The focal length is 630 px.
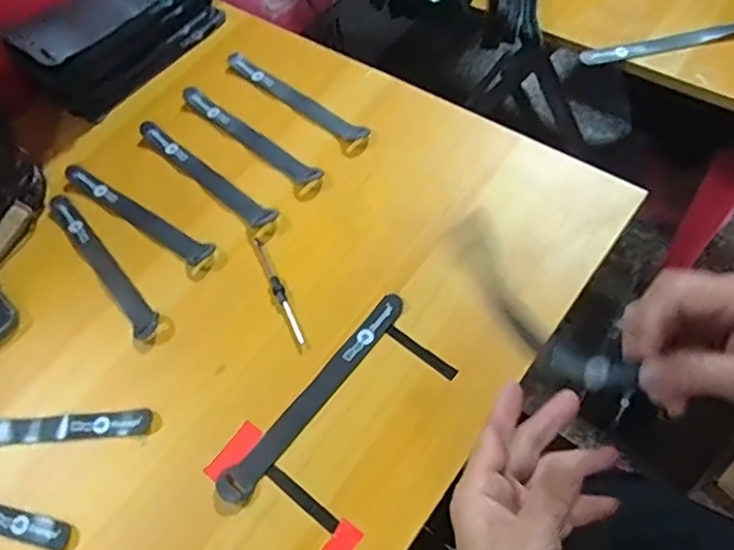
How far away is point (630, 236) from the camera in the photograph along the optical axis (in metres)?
1.147

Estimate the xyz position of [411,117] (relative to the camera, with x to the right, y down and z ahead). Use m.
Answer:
(0.043, -0.151, 0.602)

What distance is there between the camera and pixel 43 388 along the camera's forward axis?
516 millimetres

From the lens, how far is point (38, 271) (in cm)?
57.7

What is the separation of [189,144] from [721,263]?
38.01 inches

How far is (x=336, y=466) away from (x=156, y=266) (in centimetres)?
24.8

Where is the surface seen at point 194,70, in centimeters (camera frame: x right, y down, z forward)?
(-18.7, -22.2, 68.3)

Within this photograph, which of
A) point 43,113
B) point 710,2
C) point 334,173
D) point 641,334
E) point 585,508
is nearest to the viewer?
point 641,334

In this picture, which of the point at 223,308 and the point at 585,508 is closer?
the point at 585,508

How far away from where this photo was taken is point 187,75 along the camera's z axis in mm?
681

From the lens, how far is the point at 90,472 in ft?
1.560

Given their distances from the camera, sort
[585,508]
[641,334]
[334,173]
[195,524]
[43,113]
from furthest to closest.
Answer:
1. [43,113]
2. [334,173]
3. [195,524]
4. [585,508]
5. [641,334]

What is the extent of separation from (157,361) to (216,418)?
0.076m

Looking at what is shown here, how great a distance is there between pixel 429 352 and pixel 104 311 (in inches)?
11.17

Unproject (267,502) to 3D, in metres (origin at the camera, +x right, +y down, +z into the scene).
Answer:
(-0.071, 0.163, 0.449)

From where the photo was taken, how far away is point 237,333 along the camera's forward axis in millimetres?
517

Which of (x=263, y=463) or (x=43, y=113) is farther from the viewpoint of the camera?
(x=43, y=113)

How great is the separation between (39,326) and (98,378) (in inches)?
3.28

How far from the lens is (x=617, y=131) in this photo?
1.284 meters

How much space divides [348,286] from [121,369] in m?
0.199

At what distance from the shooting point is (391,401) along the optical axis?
1.550 ft

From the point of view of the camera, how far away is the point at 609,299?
3.642 ft

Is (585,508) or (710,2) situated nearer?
(585,508)
